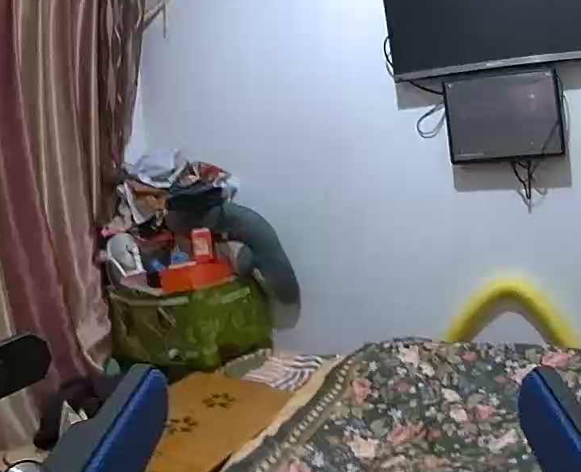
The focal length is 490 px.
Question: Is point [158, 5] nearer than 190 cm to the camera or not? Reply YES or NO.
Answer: NO

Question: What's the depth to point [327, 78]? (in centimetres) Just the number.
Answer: 191.4

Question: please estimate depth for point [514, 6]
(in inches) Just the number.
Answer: 55.4

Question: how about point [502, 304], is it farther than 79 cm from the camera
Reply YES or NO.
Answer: YES

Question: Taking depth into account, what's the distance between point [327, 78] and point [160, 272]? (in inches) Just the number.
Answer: 39.5

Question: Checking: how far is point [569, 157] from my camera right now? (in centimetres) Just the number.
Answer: 146.6

